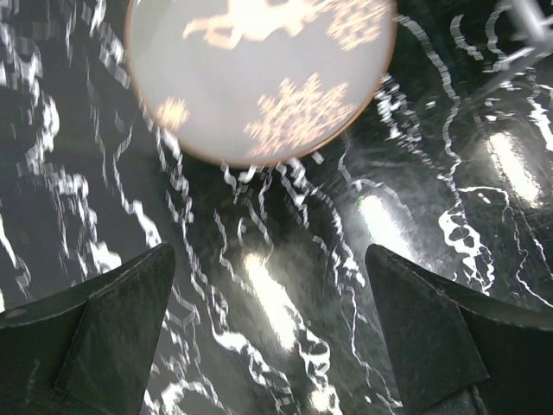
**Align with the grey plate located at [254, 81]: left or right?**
left

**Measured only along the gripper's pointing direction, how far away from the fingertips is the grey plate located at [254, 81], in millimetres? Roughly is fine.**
about 180 mm

